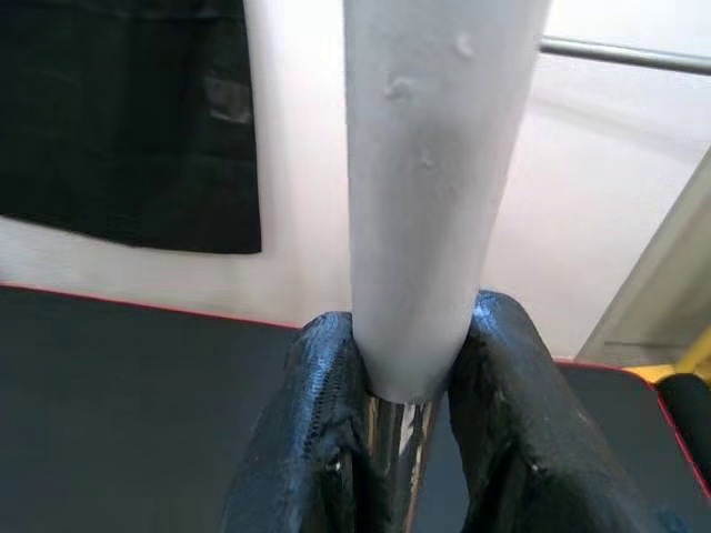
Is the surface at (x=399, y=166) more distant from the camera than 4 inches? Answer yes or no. no
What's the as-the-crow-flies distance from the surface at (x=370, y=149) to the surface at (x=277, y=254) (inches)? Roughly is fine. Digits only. 31
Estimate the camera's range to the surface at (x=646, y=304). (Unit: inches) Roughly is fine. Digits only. 40
